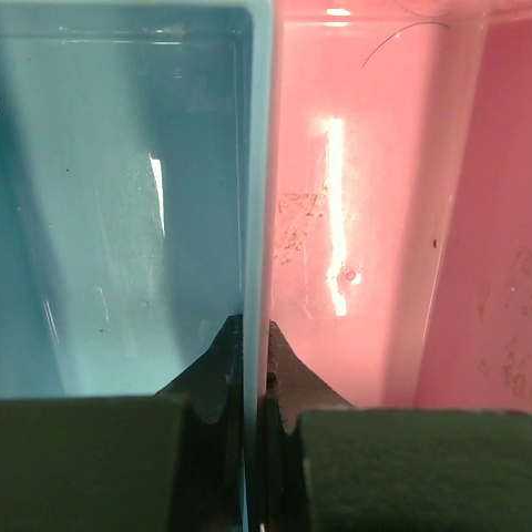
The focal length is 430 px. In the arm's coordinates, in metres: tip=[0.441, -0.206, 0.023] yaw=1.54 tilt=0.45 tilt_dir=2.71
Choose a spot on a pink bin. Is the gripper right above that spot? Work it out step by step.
Pink bin: at (444, 144)
Where the gripper would land: (249, 301)
Gap right in the picture ≈ 0.063 m
Gap up in the picture ≈ 0.058 m
Picture right, in the arm's axes = (cos(yaw), sin(yaw)) = (cos(1.54), sin(1.54)) = (0.031, 1.000)
Picture up, in the arm's axes = (-sin(yaw), cos(yaw)) = (-1.000, 0.031)
Move = gap right × picture right + gap up × picture up = 0.063 × (0.031, 1.000) + 0.058 × (-1.000, 0.031) = (-0.056, 0.065) m
Target = tip + move = (0.441, -0.206) + (-0.056, 0.065) = (0.385, -0.141) m
Distance to move = √((-0.056)² + 0.065²) = 0.086 m
Lined up (within 0.02 m)? 0.086 ≥ 0.02, so no
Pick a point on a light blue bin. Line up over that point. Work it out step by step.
Light blue bin: at (88, 193)
Where the gripper would land: (249, 301)
Gap right in the picture ≈ -0.053 m
Gap up in the picture ≈ 0.042 m
Picture right, in the arm's axes = (cos(yaw), sin(yaw)) = (cos(1.54), sin(1.54)) = (0.031, 1.000)
Picture up, in the arm's axes = (-sin(yaw), cos(yaw)) = (-1.000, 0.031)
Move = gap right × picture right + gap up × picture up = -0.053 × (0.031, 1.000) + 0.042 × (-1.000, 0.031) = (-0.044, -0.052) m
Target = tip + move = (0.441, -0.206) + (-0.044, -0.052) = (0.397, -0.258) m
Distance to move = √((-0.044)² + (-0.052)²) = 0.068 m
Lined up already (within 0.02 m)? 0.068 ≥ 0.02, so no
